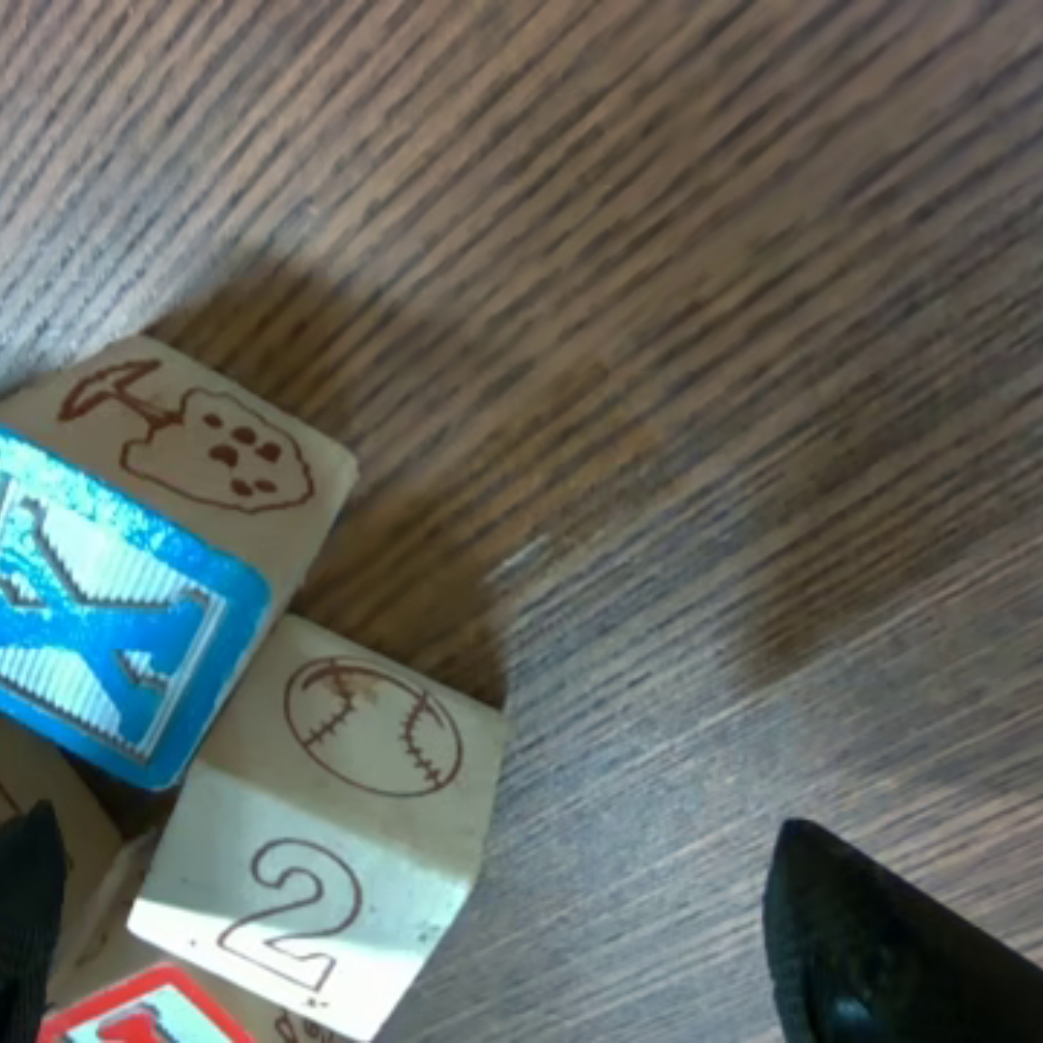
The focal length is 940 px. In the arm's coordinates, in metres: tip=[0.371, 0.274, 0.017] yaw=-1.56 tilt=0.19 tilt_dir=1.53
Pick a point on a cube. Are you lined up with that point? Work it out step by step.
Cube: pixel (311, 882)
Spot straight below the gripper: (412, 864)
Gap right in the image ≈ -0.009 m
Gap up in the image ≈ -0.002 m
Image right, in the arm's axes = (cos(yaw), sin(yaw)) = (cos(-1.56), sin(-1.56)) = (0.011, -1.000)
Image up, in the arm's axes = (-sin(yaw), cos(yaw)) = (1.000, 0.011)
Move = gap right × image right + gap up × image up = -0.009 × (0.011, -1.000) + (-0.002) × (1.000, 0.011) = (-0.002, 0.009) m
Goal = tip + move = (0.371, 0.274) + (-0.002, 0.009) = (0.369, 0.283) m
Distance to move = √((-0.002)² + 0.009²) = 0.009 m
Lined up (within 0.02 m)? 0.009 < 0.02, so yes
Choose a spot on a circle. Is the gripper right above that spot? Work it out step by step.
Circle: pixel (375, 728)
Spot straight below the gripper: (412, 864)
Gap right in the image ≈ -0.006 m
Gap up in the image ≈ 0.008 m
Image right, in the arm's axes = (cos(yaw), sin(yaw)) = (cos(-1.56), sin(-1.56)) = (0.011, -1.000)
Image up, in the arm's axes = (-sin(yaw), cos(yaw)) = (1.000, 0.011)
Move = gap right × image right + gap up × image up = -0.006 × (0.011, -1.000) + 0.008 × (1.000, 0.011) = (0.008, 0.006) m
Goal = tip + move = (0.371, 0.274) + (0.008, 0.006) = (0.379, 0.280) m
Distance to move = √(0.008² + 0.006²) = 0.010 m
Lined up (within 0.02 m)? 0.010 < 0.02, so yes
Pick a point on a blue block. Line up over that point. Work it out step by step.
Blue block: pixel (91, 618)
Spot straight below the gripper: (412, 864)
Gap right in the image ≈ -0.029 m
Gap up in the image ≈ 0.027 m
Image right, in the arm's axes = (cos(yaw), sin(yaw)) = (cos(-1.56), sin(-1.56)) = (0.011, -1.000)
Image up, in the arm's axes = (-sin(yaw), cos(yaw)) = (1.000, 0.011)
Move = gap right × image right + gap up × image up = -0.029 × (0.011, -1.000) + 0.027 × (1.000, 0.011) = (0.027, 0.029) m
Goal = tip + move = (0.371, 0.274) + (0.027, 0.029) = (0.398, 0.303) m
Distance to move = √(0.027² + 0.029²) = 0.040 m
Lined up before the move (within 0.02 m)? 0.040 ≥ 0.02, so no
